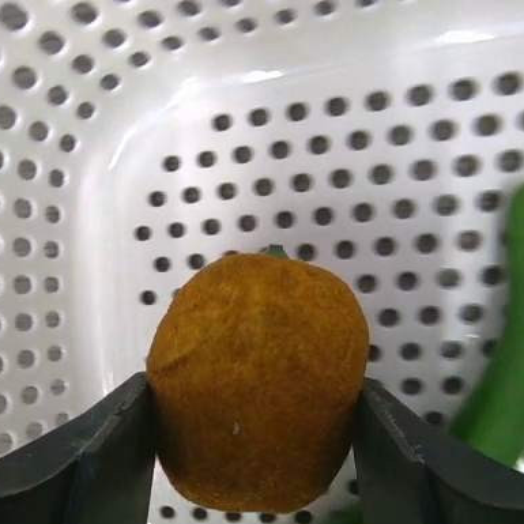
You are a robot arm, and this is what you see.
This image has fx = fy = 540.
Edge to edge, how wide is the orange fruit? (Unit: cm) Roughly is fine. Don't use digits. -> Five centimetres
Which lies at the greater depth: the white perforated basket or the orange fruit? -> The white perforated basket
